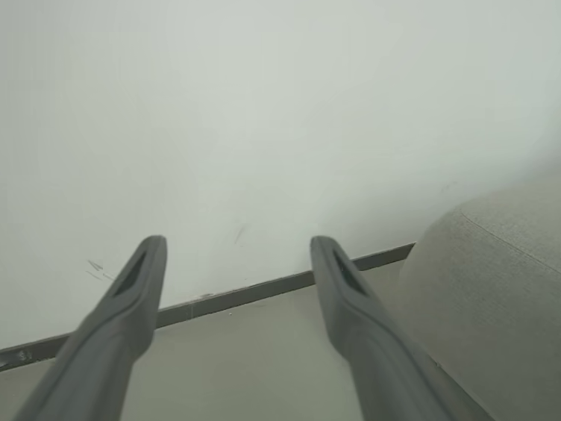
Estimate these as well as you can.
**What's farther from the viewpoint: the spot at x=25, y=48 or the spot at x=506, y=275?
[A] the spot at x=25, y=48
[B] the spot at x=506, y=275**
[B] the spot at x=506, y=275

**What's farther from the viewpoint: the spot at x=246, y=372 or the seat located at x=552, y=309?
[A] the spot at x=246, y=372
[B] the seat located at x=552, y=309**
[A] the spot at x=246, y=372

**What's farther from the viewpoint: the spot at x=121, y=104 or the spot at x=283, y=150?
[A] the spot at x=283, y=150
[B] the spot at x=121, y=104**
[A] the spot at x=283, y=150

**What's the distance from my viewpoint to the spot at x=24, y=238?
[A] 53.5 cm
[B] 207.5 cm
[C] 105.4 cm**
[A] 53.5 cm

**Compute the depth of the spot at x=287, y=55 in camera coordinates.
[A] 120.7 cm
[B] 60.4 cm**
[B] 60.4 cm

